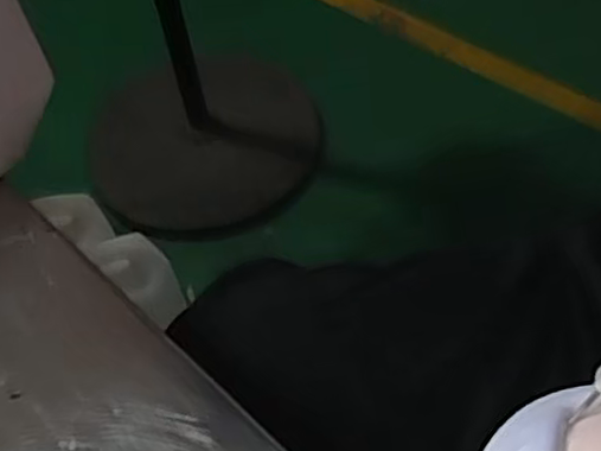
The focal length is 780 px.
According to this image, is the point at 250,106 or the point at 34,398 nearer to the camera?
the point at 34,398

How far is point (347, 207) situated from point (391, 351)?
96.8 cm

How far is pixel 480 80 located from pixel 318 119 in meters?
0.330

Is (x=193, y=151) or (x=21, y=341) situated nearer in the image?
(x=21, y=341)

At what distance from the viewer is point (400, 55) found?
5.117 feet

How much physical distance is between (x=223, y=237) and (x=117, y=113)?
267 mm

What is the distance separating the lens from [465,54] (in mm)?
1542

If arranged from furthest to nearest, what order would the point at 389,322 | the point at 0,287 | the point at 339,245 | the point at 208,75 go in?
the point at 208,75, the point at 339,245, the point at 389,322, the point at 0,287

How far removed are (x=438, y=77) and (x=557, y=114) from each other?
24.3 centimetres

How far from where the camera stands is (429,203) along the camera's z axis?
1324 mm

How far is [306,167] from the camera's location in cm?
135.3

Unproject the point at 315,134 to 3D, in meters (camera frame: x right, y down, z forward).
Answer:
(0.028, -0.161, 1.388)

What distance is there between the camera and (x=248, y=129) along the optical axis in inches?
53.44

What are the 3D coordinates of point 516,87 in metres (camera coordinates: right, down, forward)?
(0.397, -0.254, 1.442)

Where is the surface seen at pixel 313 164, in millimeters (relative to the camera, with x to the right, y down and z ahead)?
(23, -106, 1358)

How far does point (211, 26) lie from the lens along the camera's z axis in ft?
4.934

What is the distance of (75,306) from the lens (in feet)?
1.067

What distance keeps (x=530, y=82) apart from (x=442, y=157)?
0.230 meters

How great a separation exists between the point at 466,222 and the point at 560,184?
162 mm

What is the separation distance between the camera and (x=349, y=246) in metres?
1.292

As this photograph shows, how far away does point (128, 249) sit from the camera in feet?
3.182

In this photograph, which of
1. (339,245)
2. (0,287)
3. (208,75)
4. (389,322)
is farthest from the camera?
(208,75)
